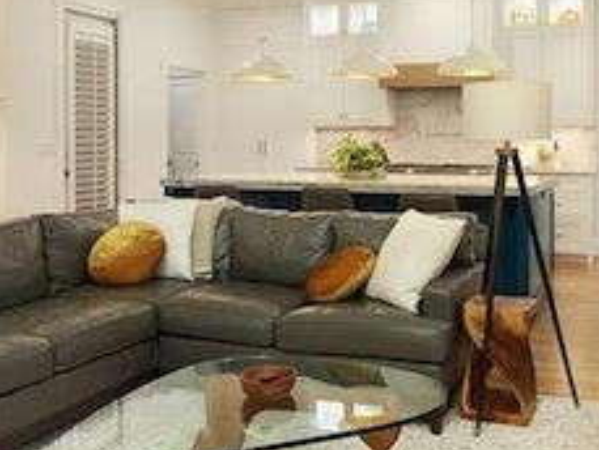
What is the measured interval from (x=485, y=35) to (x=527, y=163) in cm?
146

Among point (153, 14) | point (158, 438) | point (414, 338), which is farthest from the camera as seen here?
point (153, 14)

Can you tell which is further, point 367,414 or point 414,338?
point 414,338

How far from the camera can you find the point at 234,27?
9.91 metres

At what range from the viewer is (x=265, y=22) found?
9740mm

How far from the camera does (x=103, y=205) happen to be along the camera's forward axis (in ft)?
26.7

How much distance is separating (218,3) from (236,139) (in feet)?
5.68

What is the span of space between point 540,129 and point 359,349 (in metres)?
2.38

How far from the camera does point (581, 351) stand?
4493mm

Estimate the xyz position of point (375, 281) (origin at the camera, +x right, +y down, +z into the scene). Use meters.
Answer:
(0.38, 0.27, 3.80)

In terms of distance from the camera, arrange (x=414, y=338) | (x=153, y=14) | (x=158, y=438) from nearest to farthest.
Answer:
(x=158, y=438) < (x=414, y=338) < (x=153, y=14)

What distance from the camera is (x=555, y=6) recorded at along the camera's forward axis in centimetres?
798

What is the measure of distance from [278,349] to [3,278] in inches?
52.1

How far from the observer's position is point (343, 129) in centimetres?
928

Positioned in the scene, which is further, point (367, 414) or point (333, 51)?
point (333, 51)

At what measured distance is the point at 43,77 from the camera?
713cm

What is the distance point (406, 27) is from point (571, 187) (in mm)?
2443

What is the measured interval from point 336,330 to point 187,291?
2.95ft

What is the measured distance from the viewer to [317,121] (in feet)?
30.9

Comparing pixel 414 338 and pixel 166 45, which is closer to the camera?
pixel 414 338

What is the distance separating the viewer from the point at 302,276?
4.19m

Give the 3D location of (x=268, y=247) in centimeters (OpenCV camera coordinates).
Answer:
(-15, 11, 429)

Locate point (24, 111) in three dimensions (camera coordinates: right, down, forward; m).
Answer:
(-2.32, -0.99, 6.93)
